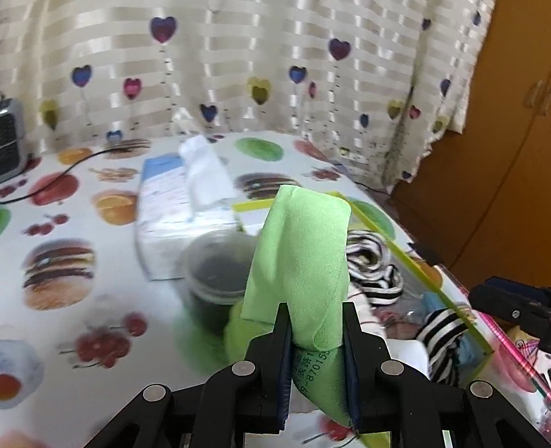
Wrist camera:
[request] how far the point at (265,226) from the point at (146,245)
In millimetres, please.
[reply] ~132 mm
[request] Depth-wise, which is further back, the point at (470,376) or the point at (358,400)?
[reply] the point at (470,376)
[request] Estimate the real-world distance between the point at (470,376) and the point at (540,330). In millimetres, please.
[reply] ~122 mm
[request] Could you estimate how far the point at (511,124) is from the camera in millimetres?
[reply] ~662 mm
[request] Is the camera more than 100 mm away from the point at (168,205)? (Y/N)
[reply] Y
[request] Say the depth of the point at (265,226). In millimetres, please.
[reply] ~149 mm
